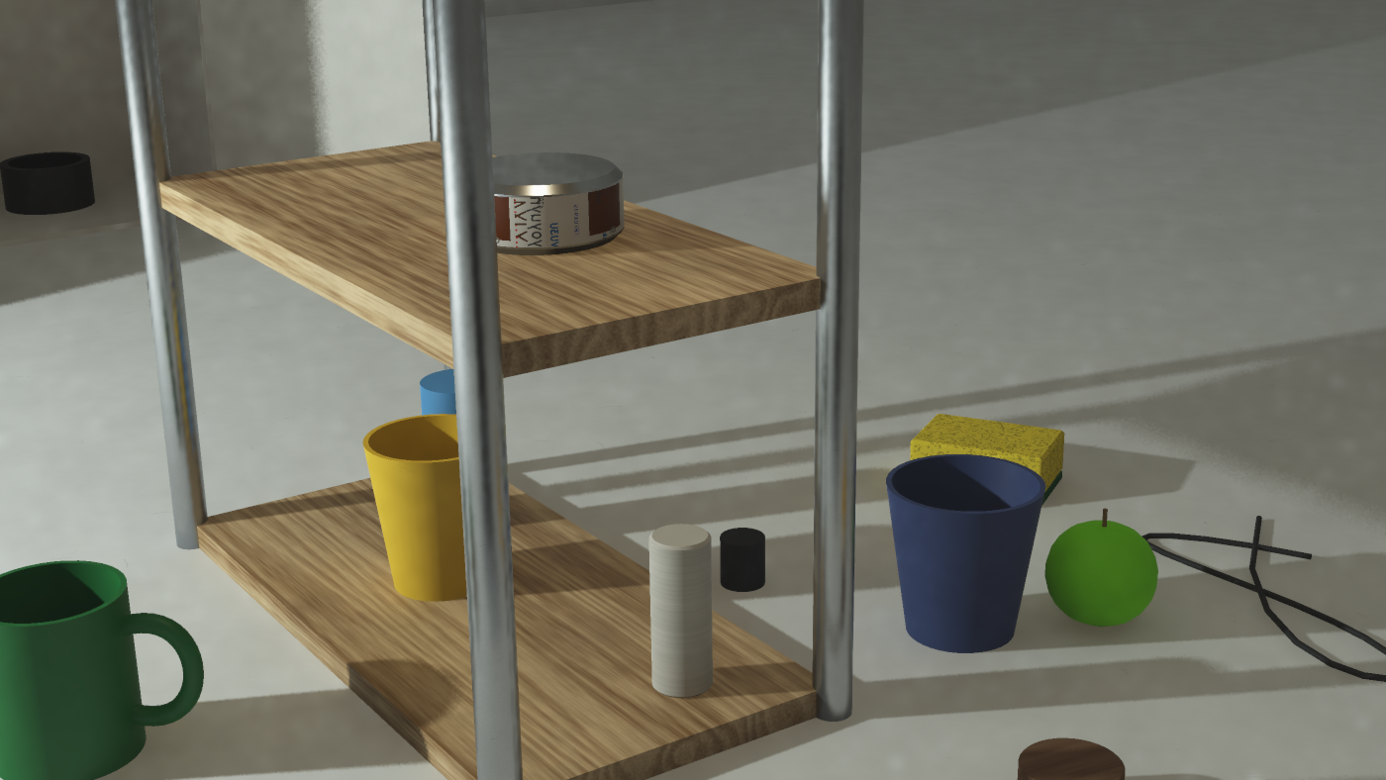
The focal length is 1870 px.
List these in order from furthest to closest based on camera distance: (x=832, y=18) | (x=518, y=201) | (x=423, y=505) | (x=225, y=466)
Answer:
1. (x=225, y=466)
2. (x=423, y=505)
3. (x=518, y=201)
4. (x=832, y=18)

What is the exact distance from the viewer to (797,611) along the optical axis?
1064 millimetres

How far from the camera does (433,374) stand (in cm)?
114.5

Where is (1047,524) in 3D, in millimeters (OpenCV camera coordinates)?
(224, 85, 1177)

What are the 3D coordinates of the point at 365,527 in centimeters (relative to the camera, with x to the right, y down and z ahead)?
(-20.1, 8.4, 114.9)

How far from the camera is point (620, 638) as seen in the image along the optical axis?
1001 millimetres

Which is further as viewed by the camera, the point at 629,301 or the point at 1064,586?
the point at 1064,586

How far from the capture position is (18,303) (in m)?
1.68

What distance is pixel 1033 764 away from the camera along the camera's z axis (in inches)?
33.78

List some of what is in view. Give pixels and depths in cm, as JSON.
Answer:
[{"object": "can", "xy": [555, 203], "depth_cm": 90.6}]

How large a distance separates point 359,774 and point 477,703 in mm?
113

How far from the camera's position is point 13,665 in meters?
0.87

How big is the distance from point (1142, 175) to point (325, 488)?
3.866ft

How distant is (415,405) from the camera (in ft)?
4.61

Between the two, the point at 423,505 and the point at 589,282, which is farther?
the point at 423,505

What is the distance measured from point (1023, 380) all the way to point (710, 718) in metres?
0.60

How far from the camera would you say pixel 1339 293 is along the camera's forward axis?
65.02 inches

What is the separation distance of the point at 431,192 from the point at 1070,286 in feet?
2.63
